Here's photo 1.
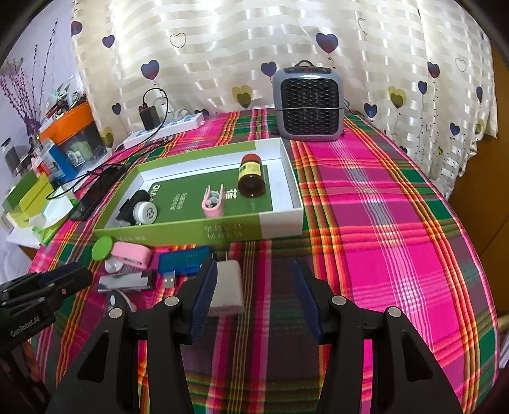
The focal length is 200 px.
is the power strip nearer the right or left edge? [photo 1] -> Left.
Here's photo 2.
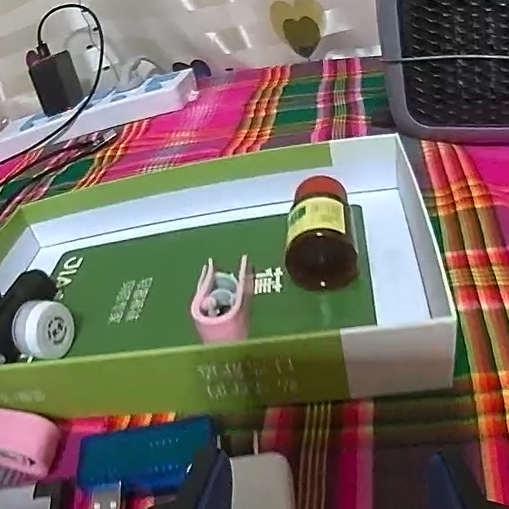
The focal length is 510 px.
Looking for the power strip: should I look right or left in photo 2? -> Left.
